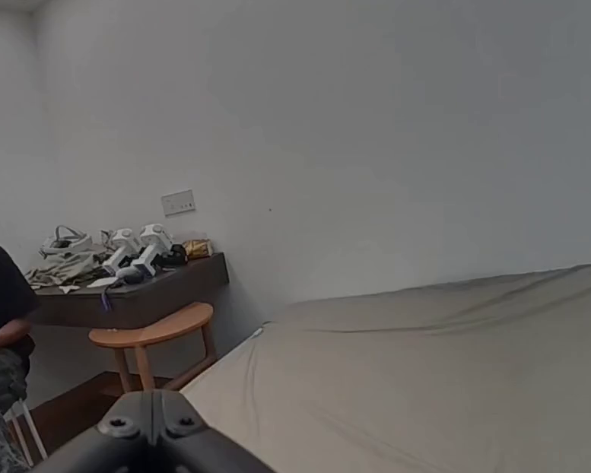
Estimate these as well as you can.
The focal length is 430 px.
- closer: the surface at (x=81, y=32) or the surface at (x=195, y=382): surface at (x=195, y=382)
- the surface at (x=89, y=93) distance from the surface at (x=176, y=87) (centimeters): 57
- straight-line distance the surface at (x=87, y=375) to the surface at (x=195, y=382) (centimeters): 140
